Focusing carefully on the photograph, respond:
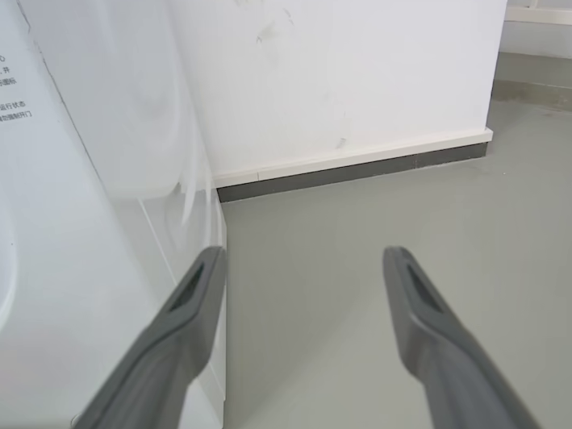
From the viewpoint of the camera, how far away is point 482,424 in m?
0.063

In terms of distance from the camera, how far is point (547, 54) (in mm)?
1379

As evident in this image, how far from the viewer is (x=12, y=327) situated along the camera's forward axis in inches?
14.04

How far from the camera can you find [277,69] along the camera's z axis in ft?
2.780

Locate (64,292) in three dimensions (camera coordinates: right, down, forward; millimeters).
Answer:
(-189, 67, 341)

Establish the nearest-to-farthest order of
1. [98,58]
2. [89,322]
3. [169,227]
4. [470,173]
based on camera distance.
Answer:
[98,58], [89,322], [169,227], [470,173]

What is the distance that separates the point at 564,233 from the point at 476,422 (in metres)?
0.870

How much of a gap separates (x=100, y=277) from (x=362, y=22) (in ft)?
2.343

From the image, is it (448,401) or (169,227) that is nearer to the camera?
(448,401)

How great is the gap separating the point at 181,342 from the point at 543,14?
5.241ft

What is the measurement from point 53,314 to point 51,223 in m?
0.103

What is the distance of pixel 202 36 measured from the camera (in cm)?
80.1

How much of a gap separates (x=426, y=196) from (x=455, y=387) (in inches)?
35.66

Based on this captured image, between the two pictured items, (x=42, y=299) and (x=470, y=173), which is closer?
(x=42, y=299)

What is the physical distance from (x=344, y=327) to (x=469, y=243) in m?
0.322

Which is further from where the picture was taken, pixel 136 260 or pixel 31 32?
pixel 136 260

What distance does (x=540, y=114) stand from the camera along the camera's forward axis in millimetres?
1169

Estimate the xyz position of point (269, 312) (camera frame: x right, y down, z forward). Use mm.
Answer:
(-32, 177, 712)

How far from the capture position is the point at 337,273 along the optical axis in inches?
30.13

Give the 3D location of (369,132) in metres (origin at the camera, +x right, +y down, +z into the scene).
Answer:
(0.197, -0.194, 0.948)

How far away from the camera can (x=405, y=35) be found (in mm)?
829

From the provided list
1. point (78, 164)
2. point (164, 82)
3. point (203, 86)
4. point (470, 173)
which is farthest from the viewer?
point (470, 173)

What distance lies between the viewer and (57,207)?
292 millimetres
